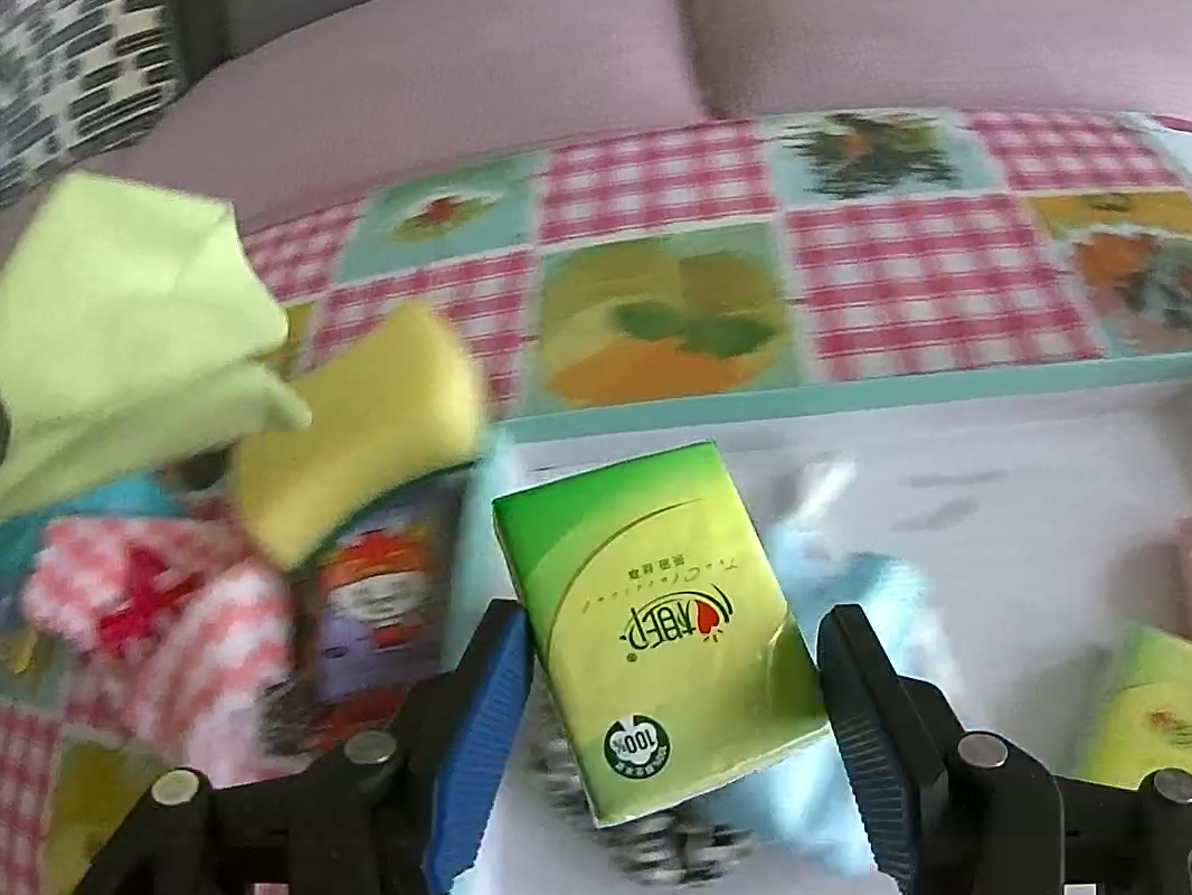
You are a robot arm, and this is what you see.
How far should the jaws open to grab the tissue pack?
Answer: Approx. 4.3 centimeters
